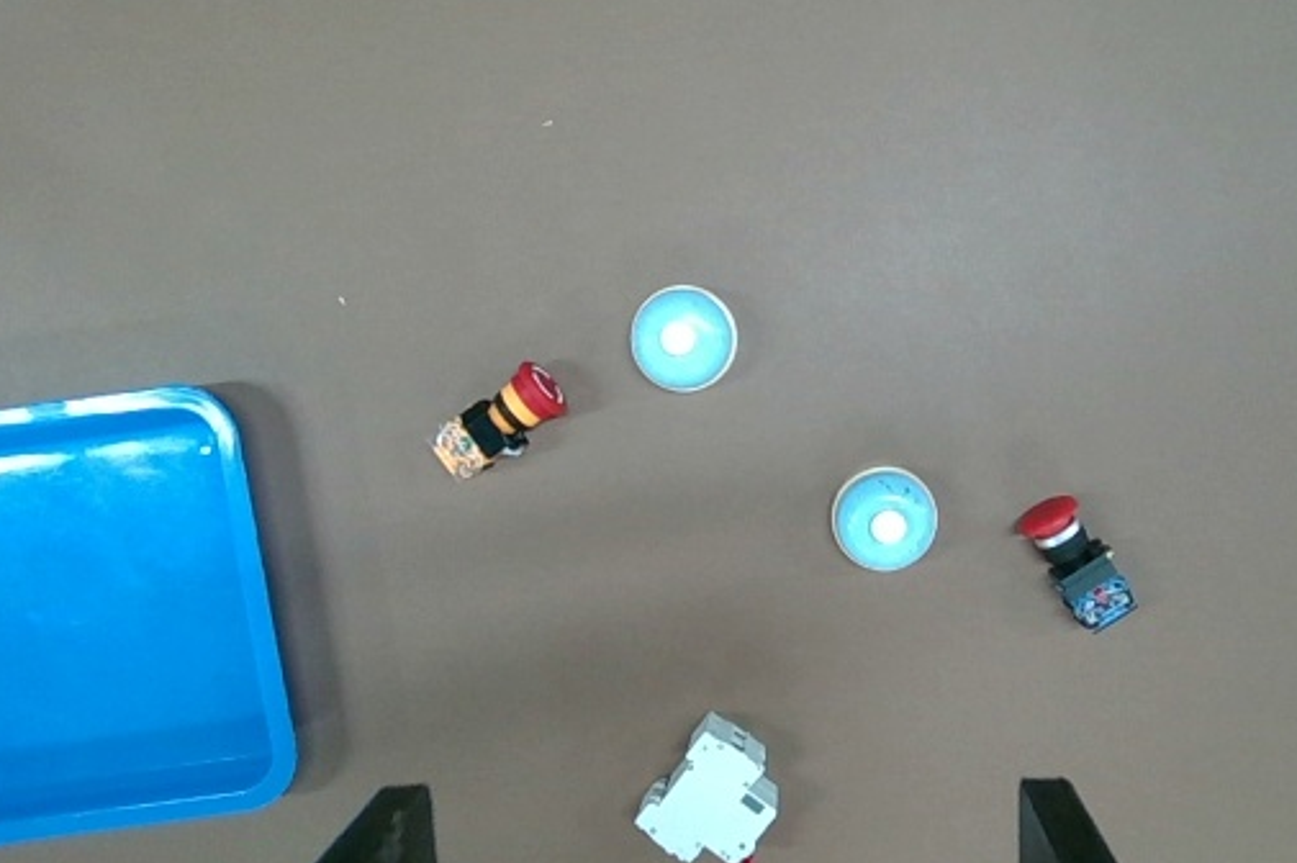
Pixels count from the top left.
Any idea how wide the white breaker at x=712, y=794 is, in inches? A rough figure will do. 3
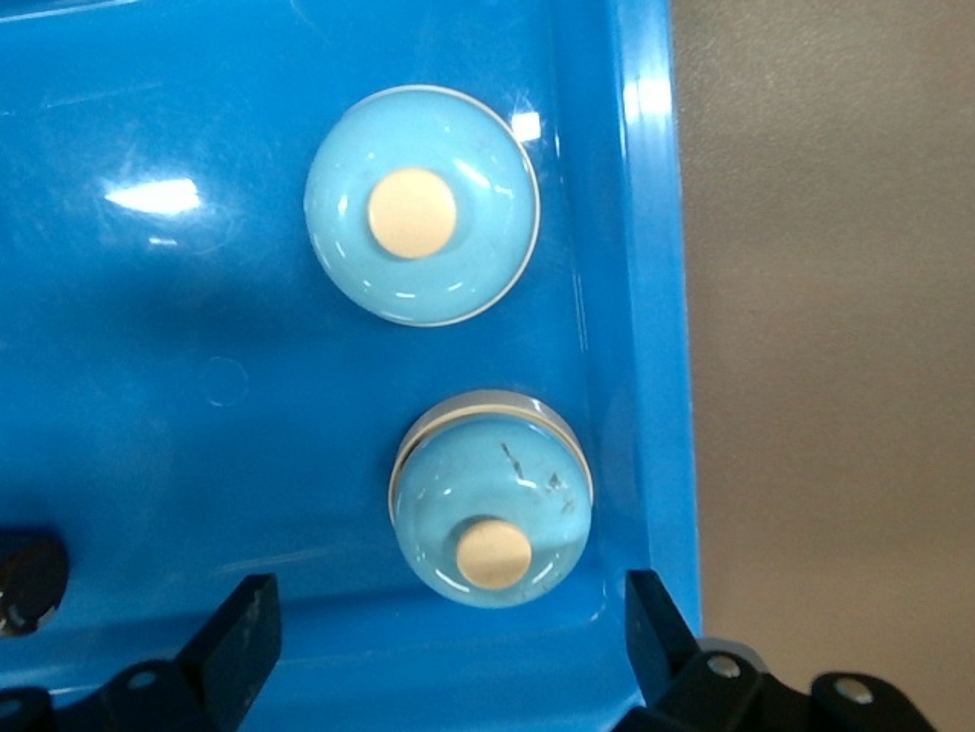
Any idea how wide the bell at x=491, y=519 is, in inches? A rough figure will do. 2
